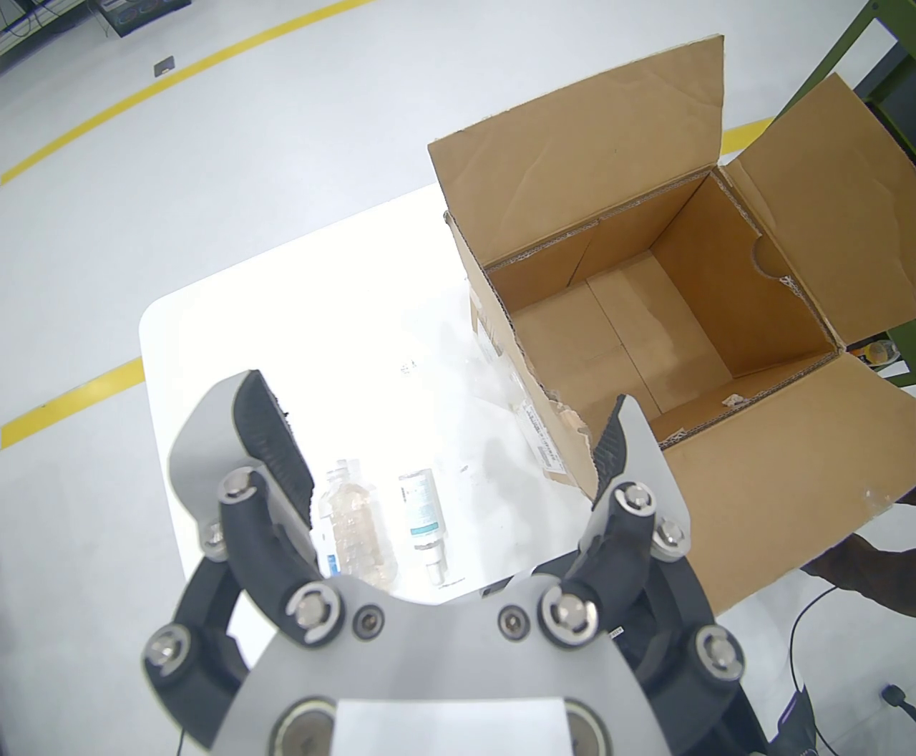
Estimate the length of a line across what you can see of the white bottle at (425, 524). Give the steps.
True size ≈ 14.5 cm
Endpoints: (414, 471), (439, 585)
Size in pixels = √((439 − 414)² + (585 − 471)²) = 117 px
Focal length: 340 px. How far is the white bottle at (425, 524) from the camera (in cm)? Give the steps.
Distance from the camera = focal length × true size ÷ size in pixels = 340 × 14.5 ÷ 117 = 42.1 cm
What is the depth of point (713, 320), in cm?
45.6
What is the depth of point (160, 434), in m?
0.52
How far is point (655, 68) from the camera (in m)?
0.29
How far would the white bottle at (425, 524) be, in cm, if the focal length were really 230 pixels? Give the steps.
Distance from the camera = focal length × true size ÷ size in pixels = 230 × 14.5 ÷ 117 = 28.5 cm
